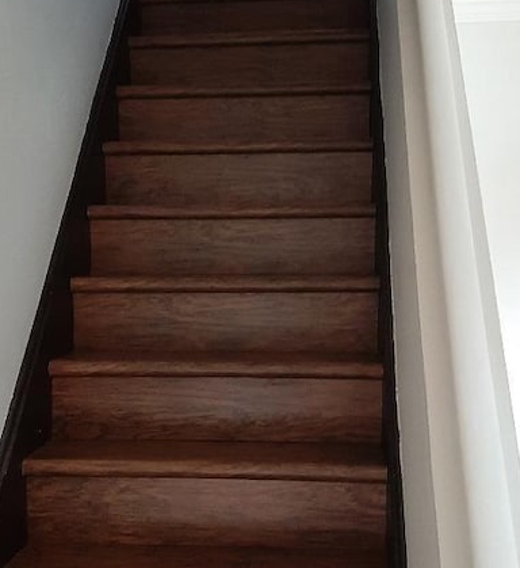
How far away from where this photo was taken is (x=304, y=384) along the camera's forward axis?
2.03m

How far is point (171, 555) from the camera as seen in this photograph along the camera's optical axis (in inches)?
72.0

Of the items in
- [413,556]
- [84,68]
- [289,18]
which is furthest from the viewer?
[289,18]

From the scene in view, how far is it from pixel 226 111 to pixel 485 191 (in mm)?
960

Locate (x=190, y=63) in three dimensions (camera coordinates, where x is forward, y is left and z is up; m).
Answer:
(2.87, 0.24, 0.75)

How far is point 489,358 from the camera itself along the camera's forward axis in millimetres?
1240

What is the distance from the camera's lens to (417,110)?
1576 millimetres

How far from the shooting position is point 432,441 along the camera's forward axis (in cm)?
131

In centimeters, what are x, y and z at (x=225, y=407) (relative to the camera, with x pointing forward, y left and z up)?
(205, 8, -29)

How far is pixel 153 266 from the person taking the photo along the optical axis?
237cm

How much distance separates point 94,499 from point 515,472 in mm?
998

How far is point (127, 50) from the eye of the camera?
9.47ft

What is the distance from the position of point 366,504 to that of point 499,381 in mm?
660

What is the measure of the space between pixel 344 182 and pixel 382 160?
5.9 inches

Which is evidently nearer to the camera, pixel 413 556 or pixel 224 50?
pixel 413 556

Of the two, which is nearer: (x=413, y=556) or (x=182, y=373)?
(x=413, y=556)

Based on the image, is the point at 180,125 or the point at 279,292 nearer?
the point at 279,292

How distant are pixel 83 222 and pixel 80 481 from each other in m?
0.75

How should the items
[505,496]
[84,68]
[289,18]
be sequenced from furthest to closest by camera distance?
[289,18] → [84,68] → [505,496]

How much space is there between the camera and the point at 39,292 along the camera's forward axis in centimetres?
204

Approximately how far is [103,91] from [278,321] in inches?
37.6

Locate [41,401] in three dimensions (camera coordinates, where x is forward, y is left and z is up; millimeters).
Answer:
(1995, 502, -269)

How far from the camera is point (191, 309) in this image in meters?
2.20
